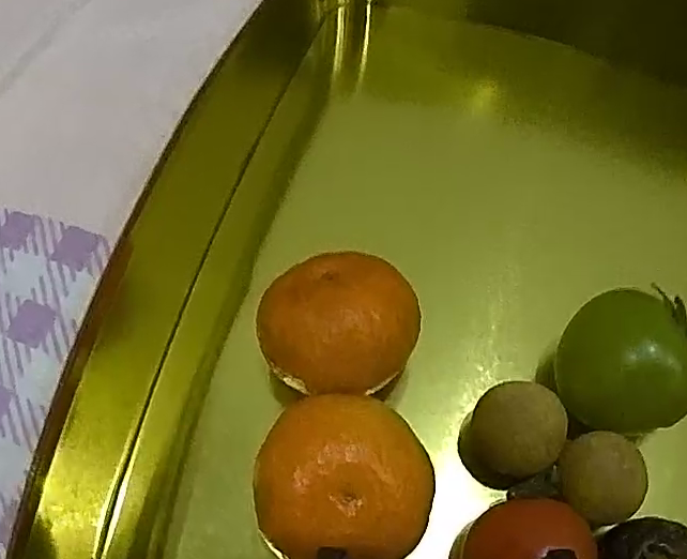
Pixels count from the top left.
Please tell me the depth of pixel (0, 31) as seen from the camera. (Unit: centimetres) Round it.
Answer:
25 cm.
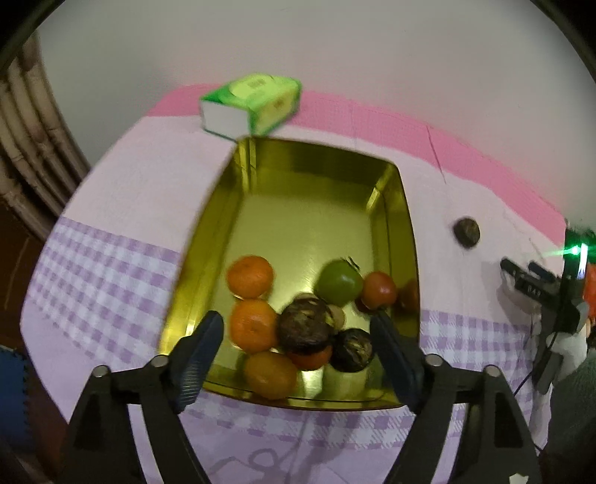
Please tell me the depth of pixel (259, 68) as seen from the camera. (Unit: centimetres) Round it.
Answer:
35 cm.
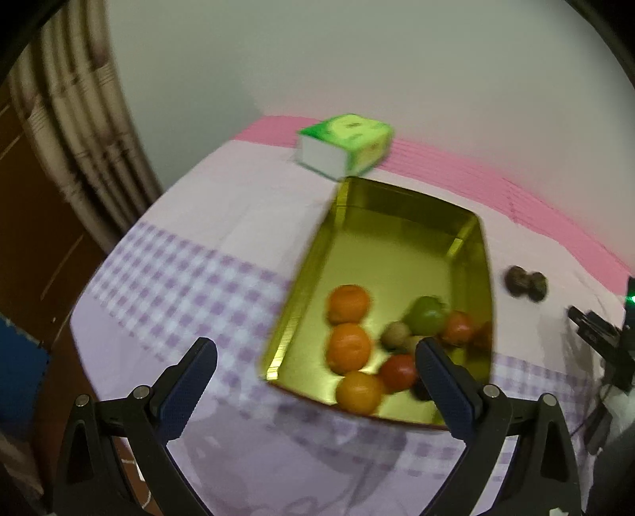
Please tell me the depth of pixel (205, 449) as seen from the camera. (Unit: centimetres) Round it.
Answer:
15 cm.
